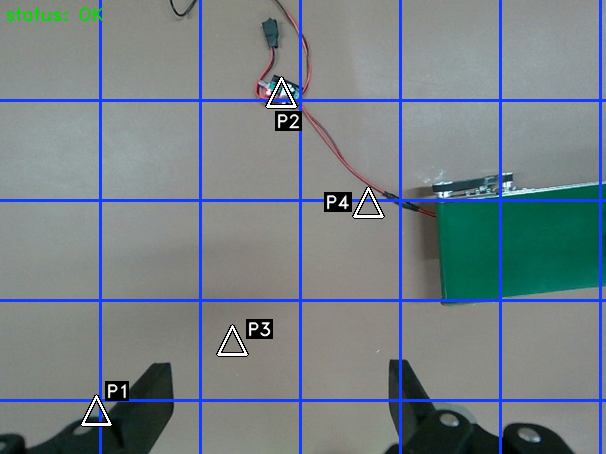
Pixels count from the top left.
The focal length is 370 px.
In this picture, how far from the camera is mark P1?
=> 0.666 m.
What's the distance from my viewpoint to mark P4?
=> 0.580 m.
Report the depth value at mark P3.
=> 0.631 m.
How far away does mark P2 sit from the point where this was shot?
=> 0.544 m.
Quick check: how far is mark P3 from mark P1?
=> 0.295 m.
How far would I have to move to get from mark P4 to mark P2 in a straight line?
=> 0.214 m.
